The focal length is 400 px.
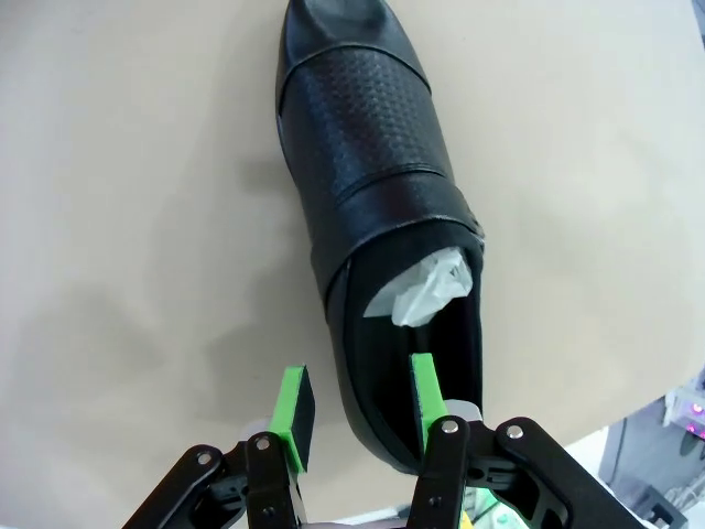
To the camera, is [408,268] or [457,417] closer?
[457,417]

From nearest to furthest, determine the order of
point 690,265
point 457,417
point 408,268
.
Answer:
point 457,417
point 408,268
point 690,265

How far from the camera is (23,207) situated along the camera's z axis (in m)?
0.177

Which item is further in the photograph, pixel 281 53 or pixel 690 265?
pixel 690 265

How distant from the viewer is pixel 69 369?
0.200 m

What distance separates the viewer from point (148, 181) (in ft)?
0.646

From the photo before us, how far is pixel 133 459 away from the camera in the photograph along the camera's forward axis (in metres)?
0.218

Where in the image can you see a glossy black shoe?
[369, 165]

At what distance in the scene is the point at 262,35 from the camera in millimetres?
198

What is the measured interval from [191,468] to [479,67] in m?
0.266

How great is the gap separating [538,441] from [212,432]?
0.204 meters

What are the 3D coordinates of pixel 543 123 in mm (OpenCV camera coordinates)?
(133, -105, 251)

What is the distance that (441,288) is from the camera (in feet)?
0.505

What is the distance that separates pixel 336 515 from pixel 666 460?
8.993 feet

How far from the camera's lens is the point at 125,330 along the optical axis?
206 mm

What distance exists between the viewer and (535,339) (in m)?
0.278

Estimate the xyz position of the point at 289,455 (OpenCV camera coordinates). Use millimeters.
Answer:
(-20, 54, 109)

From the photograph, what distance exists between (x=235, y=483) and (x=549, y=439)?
8.6 centimetres
